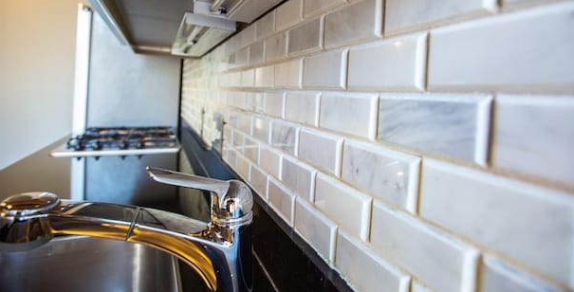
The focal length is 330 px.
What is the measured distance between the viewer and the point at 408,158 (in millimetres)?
346

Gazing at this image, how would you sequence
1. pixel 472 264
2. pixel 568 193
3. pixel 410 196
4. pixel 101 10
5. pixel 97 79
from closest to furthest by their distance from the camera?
pixel 568 193
pixel 472 264
pixel 410 196
pixel 101 10
pixel 97 79

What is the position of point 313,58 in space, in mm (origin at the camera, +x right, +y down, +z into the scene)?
(46, -151, 563)

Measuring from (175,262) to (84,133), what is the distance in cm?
184

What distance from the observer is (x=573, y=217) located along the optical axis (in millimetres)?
203

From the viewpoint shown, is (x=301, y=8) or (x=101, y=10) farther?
(x=101, y=10)

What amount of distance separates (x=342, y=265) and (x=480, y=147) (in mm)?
275

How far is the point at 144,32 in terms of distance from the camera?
1.50 meters

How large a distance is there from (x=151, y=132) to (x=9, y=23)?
1594mm

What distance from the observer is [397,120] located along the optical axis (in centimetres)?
36

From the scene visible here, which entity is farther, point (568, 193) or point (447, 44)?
point (447, 44)

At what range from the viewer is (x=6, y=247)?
47 centimetres

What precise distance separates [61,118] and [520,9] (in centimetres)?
340

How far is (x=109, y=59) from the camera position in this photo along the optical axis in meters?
2.60

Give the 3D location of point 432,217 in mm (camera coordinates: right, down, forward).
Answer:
(142, 70, 318)

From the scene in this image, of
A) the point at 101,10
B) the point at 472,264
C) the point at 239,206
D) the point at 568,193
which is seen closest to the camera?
the point at 568,193

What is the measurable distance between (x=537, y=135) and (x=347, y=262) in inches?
11.7

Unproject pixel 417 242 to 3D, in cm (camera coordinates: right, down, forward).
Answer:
(13, 10, 33)

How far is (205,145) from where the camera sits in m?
1.65

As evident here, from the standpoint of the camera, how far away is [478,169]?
271 mm

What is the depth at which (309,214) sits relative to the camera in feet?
1.87

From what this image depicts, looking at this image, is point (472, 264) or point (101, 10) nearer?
point (472, 264)

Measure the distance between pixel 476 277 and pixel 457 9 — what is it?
0.23m
